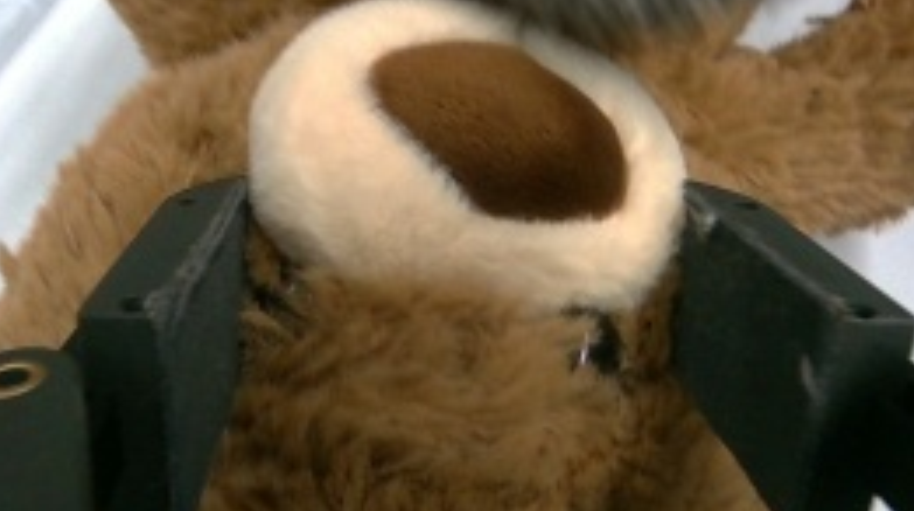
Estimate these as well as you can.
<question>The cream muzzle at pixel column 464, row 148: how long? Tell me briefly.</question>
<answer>55 millimeters end to end.</answer>
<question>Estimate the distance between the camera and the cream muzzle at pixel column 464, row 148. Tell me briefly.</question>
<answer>It's about 94 millimeters away.</answer>
